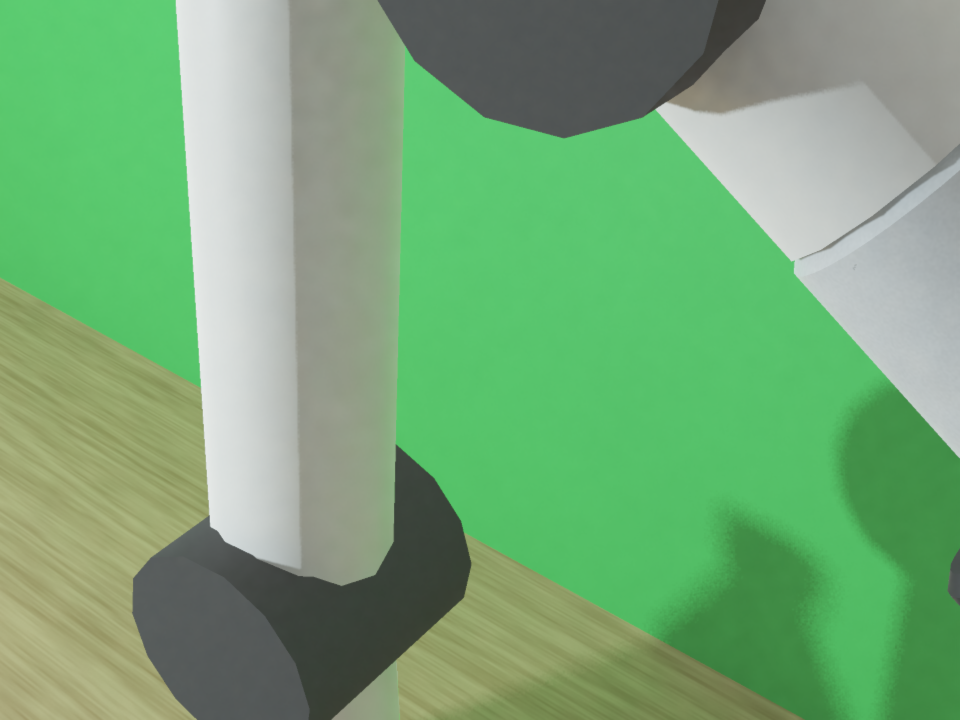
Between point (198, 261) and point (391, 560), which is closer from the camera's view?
point (198, 261)

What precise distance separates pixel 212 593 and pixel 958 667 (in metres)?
0.340

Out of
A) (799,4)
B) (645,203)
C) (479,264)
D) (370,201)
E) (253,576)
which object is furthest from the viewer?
(479,264)

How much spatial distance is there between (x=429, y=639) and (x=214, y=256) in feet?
1.320

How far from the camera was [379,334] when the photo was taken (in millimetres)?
423

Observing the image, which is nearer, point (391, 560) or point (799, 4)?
point (799, 4)

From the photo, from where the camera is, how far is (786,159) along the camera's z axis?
0.848 ft

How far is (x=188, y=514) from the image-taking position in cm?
85.6

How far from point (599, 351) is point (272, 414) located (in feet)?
1.002

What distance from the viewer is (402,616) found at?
0.483 meters

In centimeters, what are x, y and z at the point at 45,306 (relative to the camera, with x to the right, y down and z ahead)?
(-29.7, -3.7, 105.3)

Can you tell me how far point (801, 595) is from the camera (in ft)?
2.250

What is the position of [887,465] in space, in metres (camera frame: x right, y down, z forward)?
(0.165, 0.043, 0.623)

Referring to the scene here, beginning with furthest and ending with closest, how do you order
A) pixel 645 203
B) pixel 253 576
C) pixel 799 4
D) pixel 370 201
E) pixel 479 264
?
pixel 479 264 → pixel 645 203 → pixel 253 576 → pixel 370 201 → pixel 799 4

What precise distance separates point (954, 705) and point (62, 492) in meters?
0.496

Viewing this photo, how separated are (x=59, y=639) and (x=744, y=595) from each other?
1.114 feet

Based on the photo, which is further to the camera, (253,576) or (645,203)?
(645,203)

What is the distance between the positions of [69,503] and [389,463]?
0.458 meters

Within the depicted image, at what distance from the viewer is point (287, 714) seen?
0.462 meters

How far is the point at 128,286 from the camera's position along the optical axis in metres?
0.972

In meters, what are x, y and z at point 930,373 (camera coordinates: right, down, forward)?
(0.078, 0.002, 0.266)

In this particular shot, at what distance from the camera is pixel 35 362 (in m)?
0.992

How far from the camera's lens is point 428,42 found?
0.269 meters
